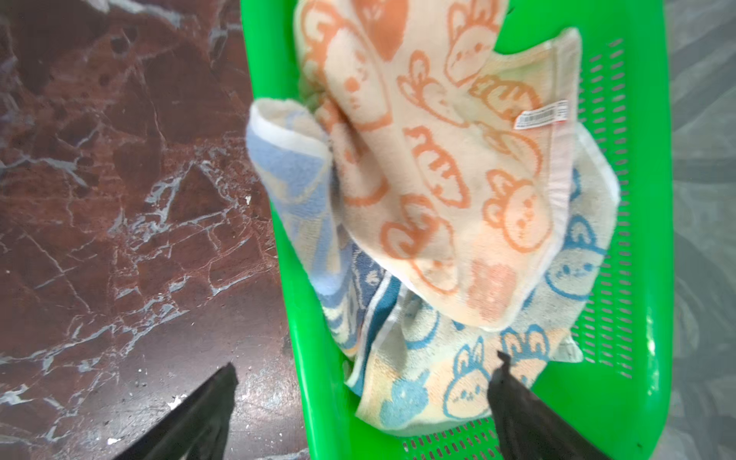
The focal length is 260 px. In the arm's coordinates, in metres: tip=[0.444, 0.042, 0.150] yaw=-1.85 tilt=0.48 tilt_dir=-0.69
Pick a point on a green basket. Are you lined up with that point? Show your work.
Green basket: at (303, 318)
Going straight down, the gripper lands at: (336, 322)
Gap right in the image: about -0.019 m
Gap up in the image: about 0.008 m
Image right, in the arm's axes = (cos(yaw), sin(yaw)) = (cos(-1.85), sin(-1.85)) = (-0.276, -0.961)
Image up, in the arm's axes = (-sin(yaw), cos(yaw)) = (0.961, -0.276)
Move = gap right * image right + gap up * image up = -0.019 * (-0.276, -0.961) + 0.008 * (0.961, -0.276) = (0.013, 0.016) m
Goal = tip + move = (0.444, 0.042) + (0.013, 0.016) = (0.457, 0.058) m
Length of the move = sqrt(0.013^2 + 0.016^2) = 0.021 m
Lined up (within 0.02 m)? 0.021 >= 0.02, so no
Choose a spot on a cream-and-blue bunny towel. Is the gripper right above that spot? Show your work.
Cream-and-blue bunny towel: at (430, 382)
Going straight down, the gripper lands at: (336, 322)
Gap right in the image: about 0.078 m
Gap up in the image: about -0.064 m
Image right, in the arm's axes = (cos(yaw), sin(yaw)) = (cos(-1.85), sin(-1.85)) = (-0.276, -0.961)
Image up, in the arm's axes = (-sin(yaw), cos(yaw)) = (0.961, -0.276)
Move = gap right * image right + gap up * image up = 0.078 * (-0.276, -0.961) + (-0.064) * (0.961, -0.276) = (-0.083, -0.057) m
Goal = tip + move = (0.444, 0.042) + (-0.083, -0.057) = (0.361, -0.015) m
Length of the move = sqrt((-0.083)^2 + (-0.057)^2) = 0.101 m
Lined up (within 0.02 m)? 0.101 >= 0.02, so no
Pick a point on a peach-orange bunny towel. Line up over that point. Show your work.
Peach-orange bunny towel: at (438, 158)
Going straight down, the gripper lands at: (336, 322)
Gap right in the image: about 0.070 m
Gap up in the image: about 0.092 m
Image right, in the arm's axes = (cos(yaw), sin(yaw)) = (cos(-1.85), sin(-1.85)) = (-0.276, -0.961)
Image up, in the arm's axes = (-sin(yaw), cos(yaw)) = (0.961, -0.276)
Move = gap right * image right + gap up * image up = 0.070 * (-0.276, -0.961) + 0.092 * (0.961, -0.276) = (0.069, -0.093) m
Goal = tip + move = (0.444, 0.042) + (0.069, -0.093) = (0.513, -0.051) m
Length of the move = sqrt(0.069^2 + (-0.093)^2) = 0.116 m
Lined up before the move (within 0.02 m)? 0.116 >= 0.02, so no
